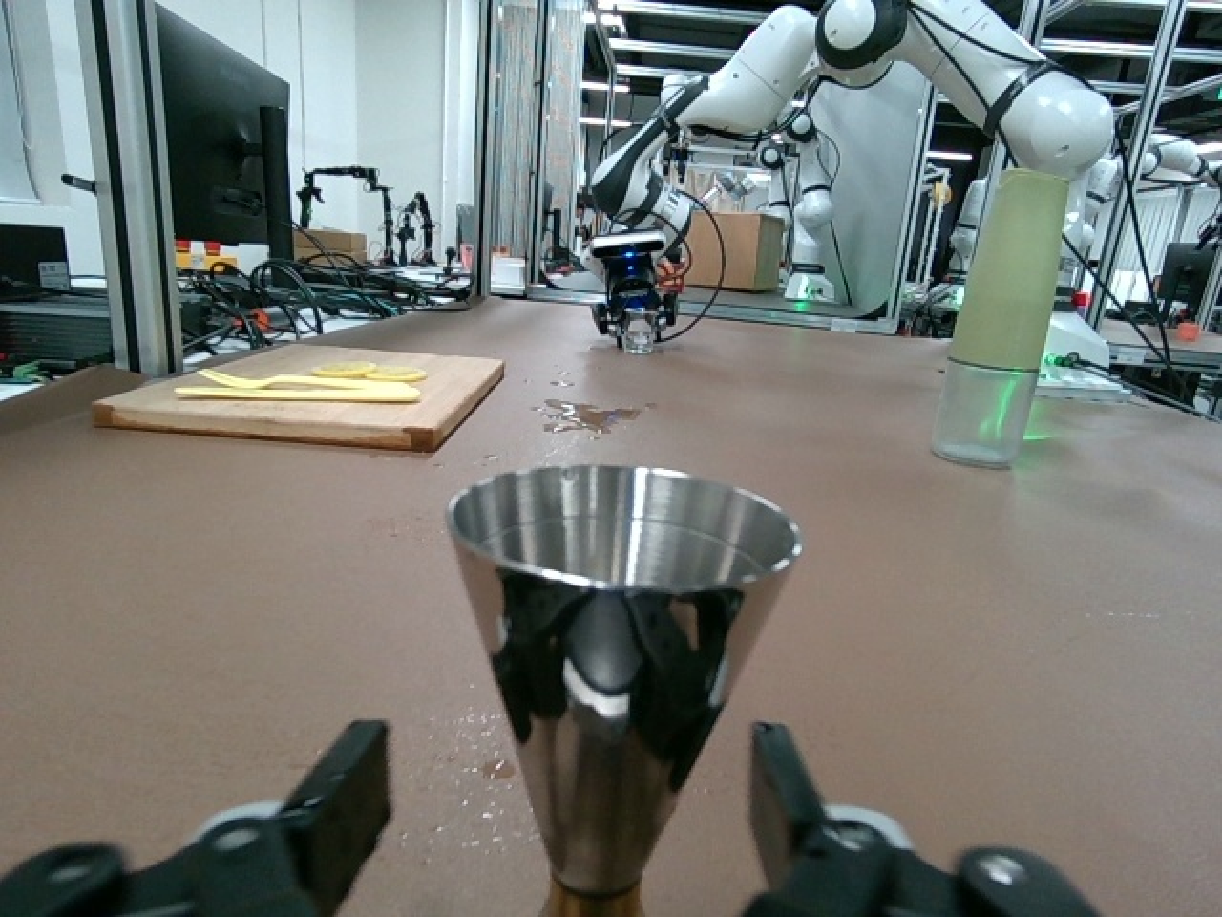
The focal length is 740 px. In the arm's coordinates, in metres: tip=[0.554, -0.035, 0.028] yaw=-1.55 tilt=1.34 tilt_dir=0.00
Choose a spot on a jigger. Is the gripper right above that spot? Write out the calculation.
Jigger: pixel (613, 631)
Spot straight below the gripper: (562, 898)
Gap right in the image: about 0.006 m
Gap up in the image: about -0.064 m (measured in the arm's xy plane; from this camera angle, the point appears above the landing spot)
Image right, in the arm's axes = (cos(yaw), sin(yaw)) = (cos(-1.55), sin(-1.55)) = (0.021, -1.000)
Image up, in the arm's axes = (-sin(yaw), cos(yaw)) = (1.000, 0.021)
Move = gap right * image right + gap up * image up = 0.006 * (0.021, -1.000) + (-0.064) * (1.000, 0.021) = (-0.064, -0.007) m
Goal = tip + move = (0.554, -0.035) + (-0.064, -0.007) = (0.490, -0.042) m
Distance to move = sqrt((-0.064)^2 + (-0.007)^2) = 0.064 m
Lined up (within 0.02 m)? 0.064 >= 0.02, so no
